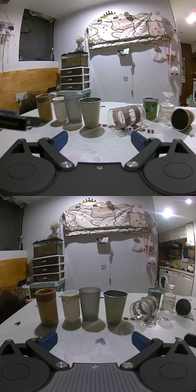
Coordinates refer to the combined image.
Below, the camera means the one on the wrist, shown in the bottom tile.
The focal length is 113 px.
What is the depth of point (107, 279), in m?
1.252
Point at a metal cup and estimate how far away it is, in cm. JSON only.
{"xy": [115, 306], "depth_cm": 34.3}
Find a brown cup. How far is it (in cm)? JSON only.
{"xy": [47, 306], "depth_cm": 32.9}
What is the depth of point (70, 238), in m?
1.088
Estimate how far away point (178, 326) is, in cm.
33.0
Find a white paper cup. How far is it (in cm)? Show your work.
Pixel: (71, 307)
Edges: (70, 290), (71, 322)
Span in the image = √((71 − 70)² + (322 − 290)²) = 32 px
True span ≈ 11.0 cm
Distance = focal length × true span ÷ span in the image = 113 × 11.0 ÷ 32 = 38.8 cm
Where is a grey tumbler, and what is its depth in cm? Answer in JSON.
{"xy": [89, 303], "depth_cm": 35.9}
